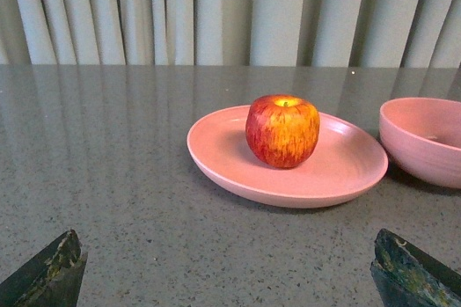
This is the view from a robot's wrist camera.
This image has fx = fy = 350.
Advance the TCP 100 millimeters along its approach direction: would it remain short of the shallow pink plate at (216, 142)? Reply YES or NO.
YES.

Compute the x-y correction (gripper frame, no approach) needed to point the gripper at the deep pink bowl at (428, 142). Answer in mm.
193 millimeters right / 64 millimeters down.

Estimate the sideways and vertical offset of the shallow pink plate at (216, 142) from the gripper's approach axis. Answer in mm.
22 millimeters right / 109 millimeters down.

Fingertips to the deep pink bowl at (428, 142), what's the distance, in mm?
Approx. 274 millimeters.

